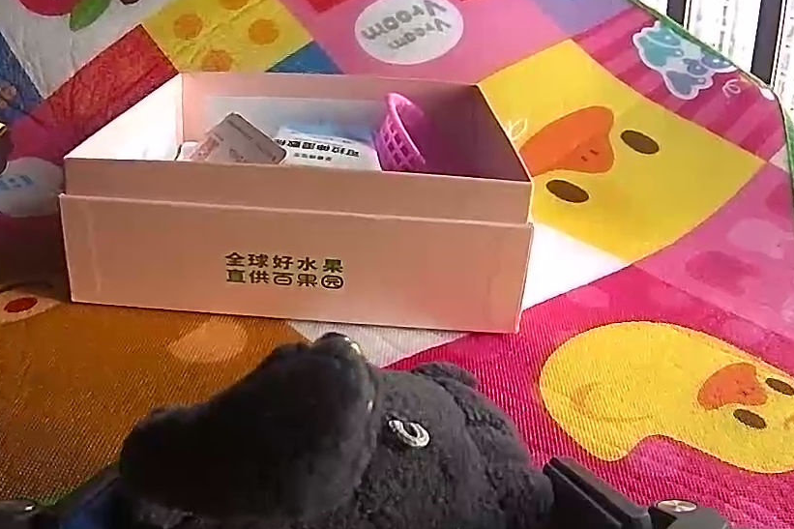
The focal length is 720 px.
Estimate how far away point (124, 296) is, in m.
0.310
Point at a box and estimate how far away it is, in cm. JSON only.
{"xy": [159, 232], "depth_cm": 29.4}
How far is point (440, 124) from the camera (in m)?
0.446
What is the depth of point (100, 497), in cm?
11.2
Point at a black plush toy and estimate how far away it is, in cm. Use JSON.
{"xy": [266, 503], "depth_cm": 9.7}
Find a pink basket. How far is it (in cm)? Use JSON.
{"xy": [406, 123], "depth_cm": 42.1}
